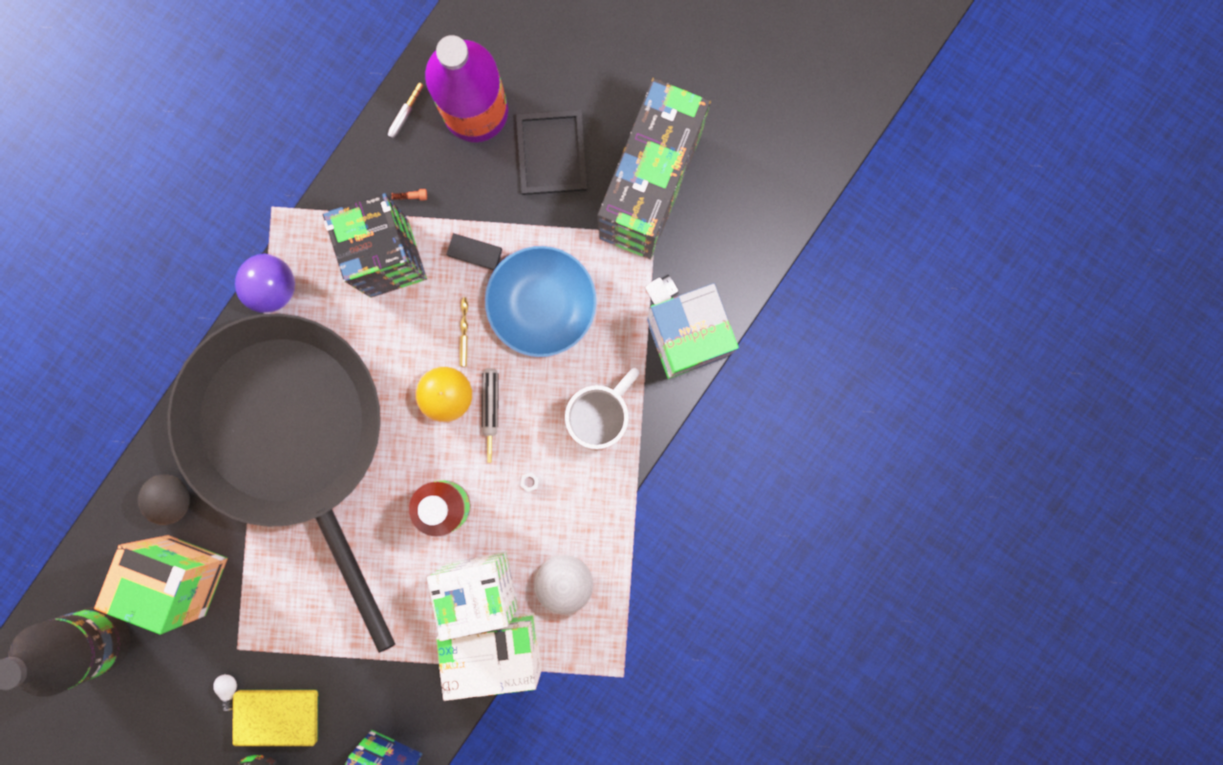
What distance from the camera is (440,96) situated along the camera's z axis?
181.3cm

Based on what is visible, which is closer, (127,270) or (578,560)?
(578,560)

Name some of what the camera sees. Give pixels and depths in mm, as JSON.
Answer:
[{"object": "tray", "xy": [551, 152], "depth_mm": 2009}, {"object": "box", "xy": [375, 246], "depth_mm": 1802}]

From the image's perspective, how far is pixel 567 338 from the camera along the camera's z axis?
1.988m

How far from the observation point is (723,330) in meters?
1.804

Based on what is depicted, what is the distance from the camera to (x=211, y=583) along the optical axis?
6.428 ft

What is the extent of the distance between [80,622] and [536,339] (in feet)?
1.923

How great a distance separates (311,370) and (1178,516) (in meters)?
1.379

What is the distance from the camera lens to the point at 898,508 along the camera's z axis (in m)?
2.637

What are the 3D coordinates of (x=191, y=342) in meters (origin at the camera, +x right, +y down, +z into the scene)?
(-0.638, -0.060, 2.646)

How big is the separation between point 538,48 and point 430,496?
1.784ft

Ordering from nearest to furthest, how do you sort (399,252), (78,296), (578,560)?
(399,252) → (578,560) → (78,296)

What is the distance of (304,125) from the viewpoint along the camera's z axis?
2.658 metres

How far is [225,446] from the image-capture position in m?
1.996

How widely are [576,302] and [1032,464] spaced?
957mm

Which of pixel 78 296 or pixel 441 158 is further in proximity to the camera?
pixel 78 296

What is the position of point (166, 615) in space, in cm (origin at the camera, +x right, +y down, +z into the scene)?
(-45.8, 24.0, 179.3)

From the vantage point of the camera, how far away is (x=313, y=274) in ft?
6.585
